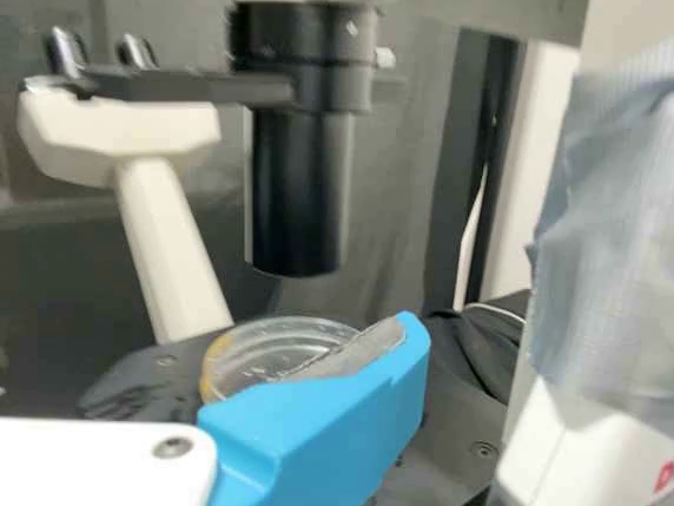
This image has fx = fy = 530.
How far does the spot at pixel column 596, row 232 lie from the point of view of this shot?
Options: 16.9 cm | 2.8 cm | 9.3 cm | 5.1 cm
9.3 cm
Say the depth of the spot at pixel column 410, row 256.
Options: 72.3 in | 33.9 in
33.9 in
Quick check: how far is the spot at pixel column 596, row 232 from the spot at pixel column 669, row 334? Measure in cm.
2.0 cm.
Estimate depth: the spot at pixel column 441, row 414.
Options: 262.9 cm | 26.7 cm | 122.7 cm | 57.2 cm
26.7 cm
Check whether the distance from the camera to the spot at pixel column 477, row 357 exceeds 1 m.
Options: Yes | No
No
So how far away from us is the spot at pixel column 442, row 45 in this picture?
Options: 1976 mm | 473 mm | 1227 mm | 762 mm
762 mm
